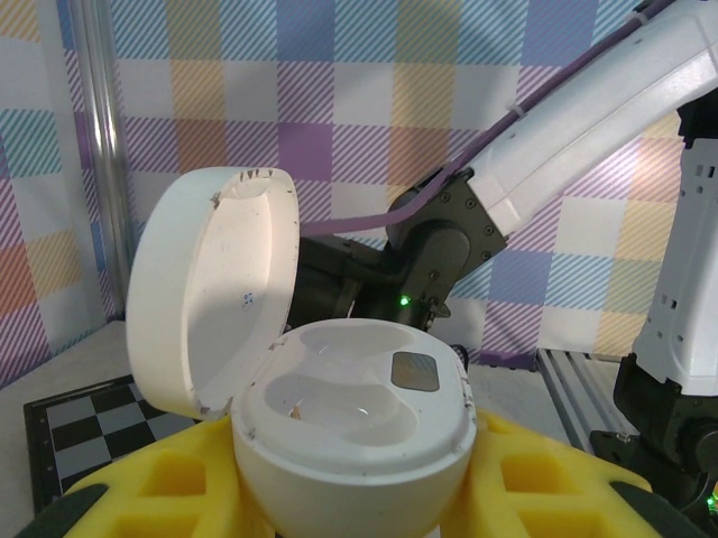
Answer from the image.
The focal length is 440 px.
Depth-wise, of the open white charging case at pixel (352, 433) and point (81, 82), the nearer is the open white charging case at pixel (352, 433).
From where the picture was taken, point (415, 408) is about 7.0cm away.
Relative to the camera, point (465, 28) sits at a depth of 60.8cm.
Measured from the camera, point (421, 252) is 27.4cm away.
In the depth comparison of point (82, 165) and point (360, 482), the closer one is point (360, 482).
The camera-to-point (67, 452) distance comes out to 40.6cm.
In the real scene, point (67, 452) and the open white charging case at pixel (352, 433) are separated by 45.6cm, point to point.
